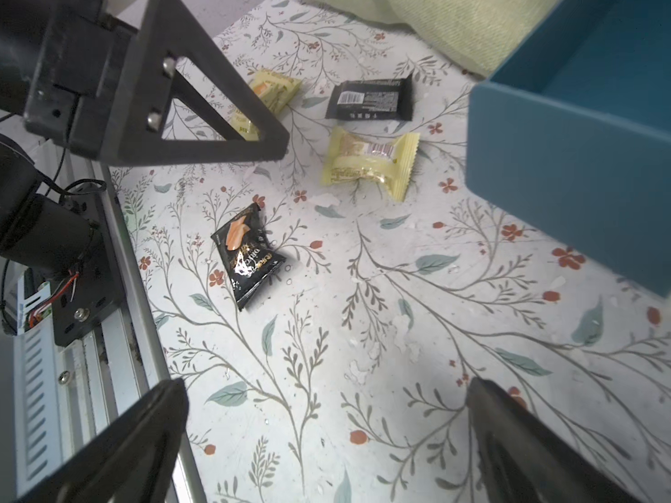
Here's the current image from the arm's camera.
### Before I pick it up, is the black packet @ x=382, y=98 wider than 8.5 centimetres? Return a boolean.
false

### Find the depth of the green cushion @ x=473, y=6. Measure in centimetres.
22.7 centimetres

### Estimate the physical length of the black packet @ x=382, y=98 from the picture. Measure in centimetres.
8.4 centimetres

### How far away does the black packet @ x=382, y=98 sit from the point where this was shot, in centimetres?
30.6 centimetres

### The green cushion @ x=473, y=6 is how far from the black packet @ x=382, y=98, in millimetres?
101 millimetres

